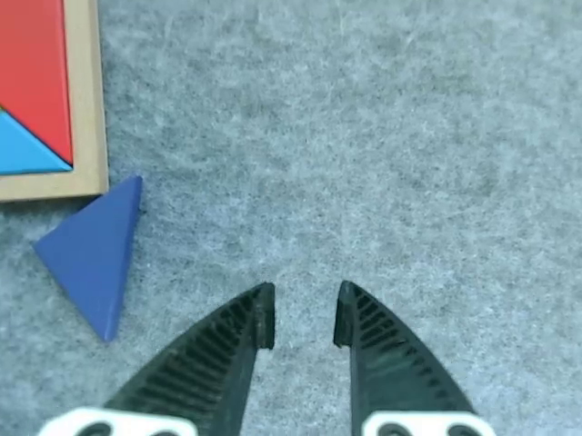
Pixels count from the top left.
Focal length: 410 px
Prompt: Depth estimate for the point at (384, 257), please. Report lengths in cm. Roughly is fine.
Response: 17 cm

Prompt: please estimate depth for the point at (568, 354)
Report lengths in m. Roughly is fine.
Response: 0.17 m

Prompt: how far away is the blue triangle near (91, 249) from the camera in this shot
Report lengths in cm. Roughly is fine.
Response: 15 cm

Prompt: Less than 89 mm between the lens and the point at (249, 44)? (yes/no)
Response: no

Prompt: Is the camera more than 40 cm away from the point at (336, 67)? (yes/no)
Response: no

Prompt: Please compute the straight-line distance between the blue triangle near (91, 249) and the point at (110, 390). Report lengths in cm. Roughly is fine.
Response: 6 cm

